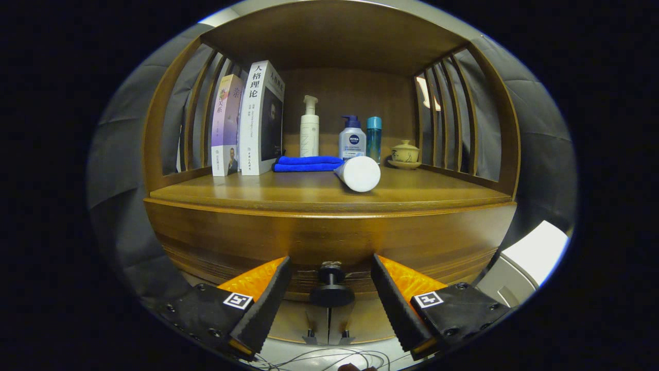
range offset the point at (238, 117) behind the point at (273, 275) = 16.1 centimeters
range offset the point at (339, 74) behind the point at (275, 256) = 25.5 centimeters
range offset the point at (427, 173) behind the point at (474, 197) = 18.7 centimeters
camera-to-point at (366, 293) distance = 15.0 centimeters
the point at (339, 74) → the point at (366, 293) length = 59.6 centimeters
